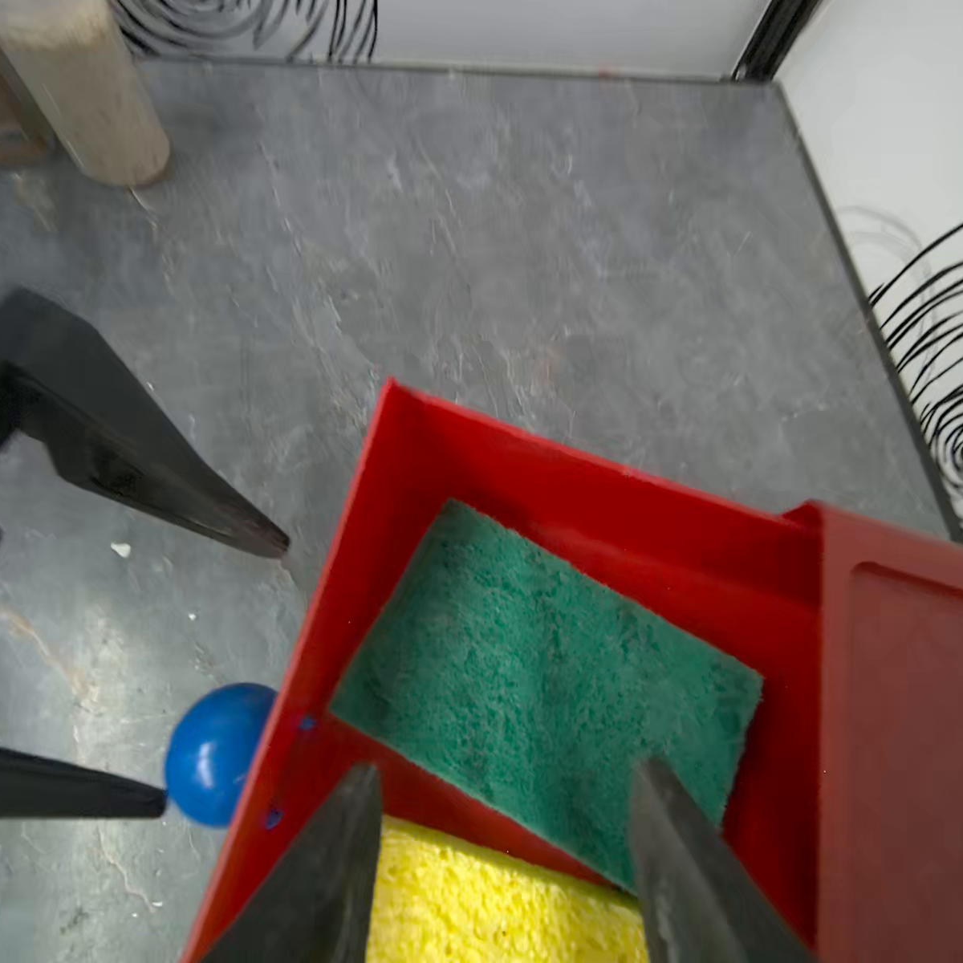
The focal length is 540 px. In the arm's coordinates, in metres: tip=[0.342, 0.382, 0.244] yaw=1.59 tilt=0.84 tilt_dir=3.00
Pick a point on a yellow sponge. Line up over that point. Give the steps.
Yellow sponge: pixel (460, 900)
Going straight down, the gripper lands at: (470, 753)
Gap right in the picture ~ -0.002 m
Gap up in the picture ~ -0.033 m
Picture right, in the arm's axes = (cos(yaw), sin(yaw)) = (cos(1.59), sin(1.59)) = (-0.019, 1.000)
Picture up, in the arm's axes = (-sin(yaw), cos(yaw)) = (-1.000, -0.019)
Move = gap right * picture right + gap up * picture up = -0.002 * (-0.019, 1.000) + (-0.033) * (-1.000, -0.019) = (0.033, -0.001) m
New position = tip + move = (0.342, 0.382) + (0.033, -0.001) = (0.375, 0.381) m
Length of the move = sqrt(0.033**2 + (-0.001)**2) = 0.033 m
Lined up before moving (within 0.02 m)? 0.033 >= 0.02, so no
